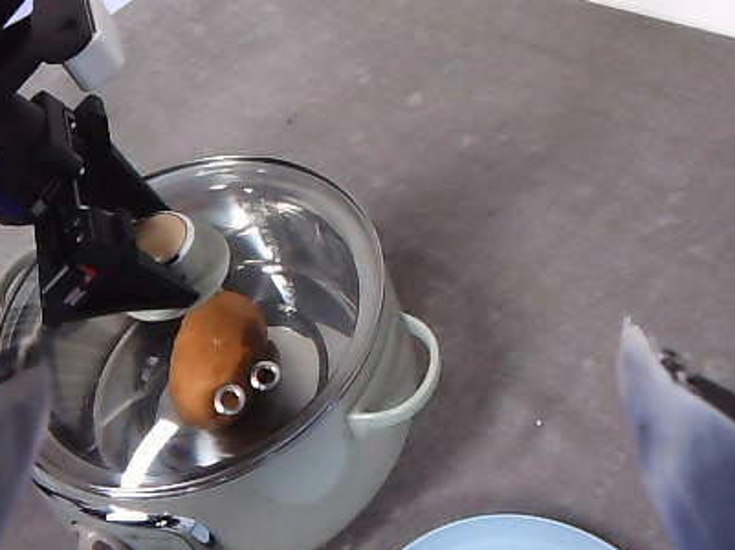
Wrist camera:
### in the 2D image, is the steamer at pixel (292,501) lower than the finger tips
yes

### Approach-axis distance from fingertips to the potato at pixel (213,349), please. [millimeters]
321 mm

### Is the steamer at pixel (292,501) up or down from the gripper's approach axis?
down

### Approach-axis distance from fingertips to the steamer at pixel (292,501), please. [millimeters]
243 mm

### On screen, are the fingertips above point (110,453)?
yes

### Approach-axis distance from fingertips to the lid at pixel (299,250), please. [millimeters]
403 mm

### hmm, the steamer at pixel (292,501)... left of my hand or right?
left

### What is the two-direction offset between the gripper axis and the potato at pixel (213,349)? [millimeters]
77 mm to the left, then 193 mm down

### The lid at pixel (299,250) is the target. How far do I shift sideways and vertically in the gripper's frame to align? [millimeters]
27 mm to the left, then 164 mm down

